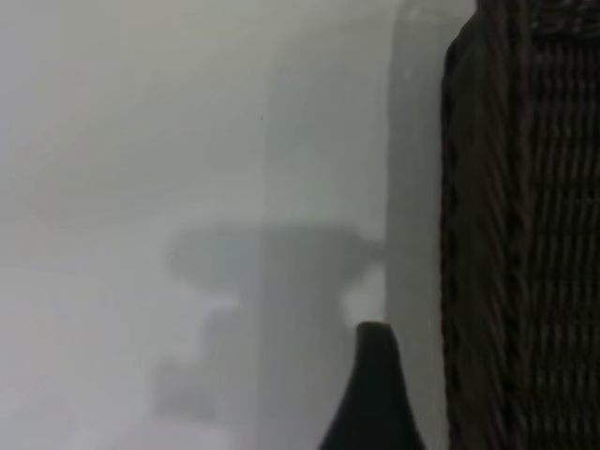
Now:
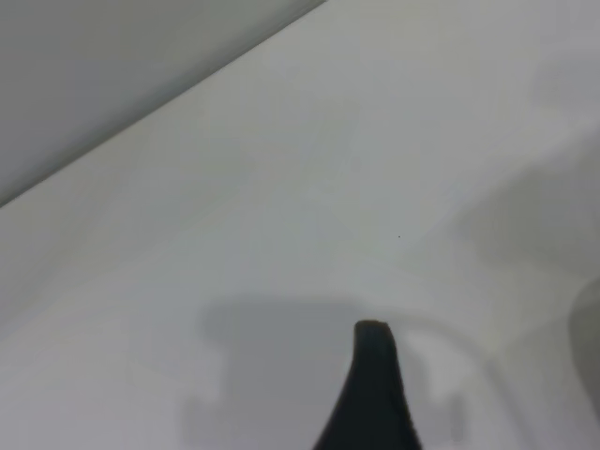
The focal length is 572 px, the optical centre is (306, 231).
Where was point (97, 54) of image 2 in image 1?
out of view
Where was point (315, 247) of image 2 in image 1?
[160, 108]
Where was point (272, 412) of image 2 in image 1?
[69, 290]
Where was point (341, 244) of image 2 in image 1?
[193, 111]
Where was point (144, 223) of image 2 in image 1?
out of view
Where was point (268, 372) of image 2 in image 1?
[74, 244]
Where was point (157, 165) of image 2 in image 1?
out of view
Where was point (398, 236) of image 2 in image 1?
[262, 114]
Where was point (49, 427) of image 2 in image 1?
out of view
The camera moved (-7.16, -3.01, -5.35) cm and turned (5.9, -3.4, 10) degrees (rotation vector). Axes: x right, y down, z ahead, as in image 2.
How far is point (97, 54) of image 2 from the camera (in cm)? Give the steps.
Same point in image 1: out of view, so can't triangulate
Estimated depth ≈ 32.9 cm
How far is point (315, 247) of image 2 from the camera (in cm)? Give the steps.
Same point in image 1: (160, 108)
Lens distortion: small
Without the rotation = (160, 108) rotated by (-5.9, 3.4, -10) degrees = (184, 193)
Parallax in x = 184 - 315 = -131 px
Pixels from centre = 184 - 306 = -122 px
Depth = (focal length × move right - pixels from centre × move ahead) / parallax = (572 × (-7.16) - (-122) × (-5.35)) / (-131) = (-4095.52 - 652.7) / (-131) = -4748.22 / (-131) = 36.2 cm
